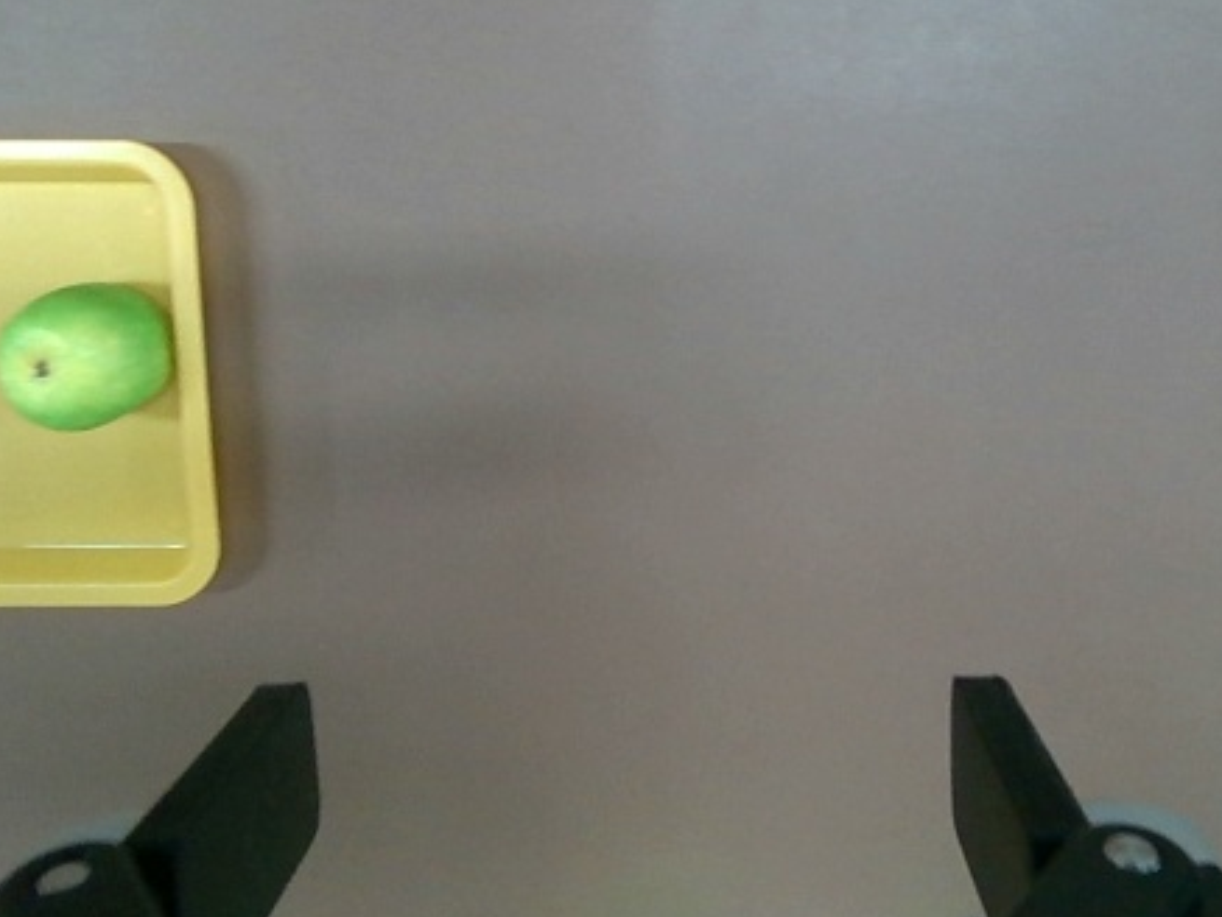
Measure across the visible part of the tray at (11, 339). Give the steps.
True size ≈ 26.4 cm
Edges: (11, 141), (11, 605)
Apparent size = 605 − 141 = 464 px
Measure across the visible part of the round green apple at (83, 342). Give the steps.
True size ≈ 7.6 cm
Edges: (83, 283), (83, 429)
Apparent size = 429 − 283 = 146 px
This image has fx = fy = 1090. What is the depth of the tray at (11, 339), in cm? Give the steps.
Distance = focal length × true size / apparent size = 1090 × 26.4 / 464 = 62.0 cm
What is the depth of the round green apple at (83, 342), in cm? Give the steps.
Distance = focal length × true size / apparent size = 1090 × 7.6 / 146 = 56.7 cm
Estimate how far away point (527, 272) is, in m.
0.61
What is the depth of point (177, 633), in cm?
64.9
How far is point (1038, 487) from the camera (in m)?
0.64
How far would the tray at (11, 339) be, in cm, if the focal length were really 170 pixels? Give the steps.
Distance = focal length × true size / apparent size = 170 × 26.4 / 464 = 9.7 cm
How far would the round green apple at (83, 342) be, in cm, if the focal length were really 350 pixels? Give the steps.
Distance = focal length × true size / apparent size = 350 × 7.6 / 146 = 18.2 cm
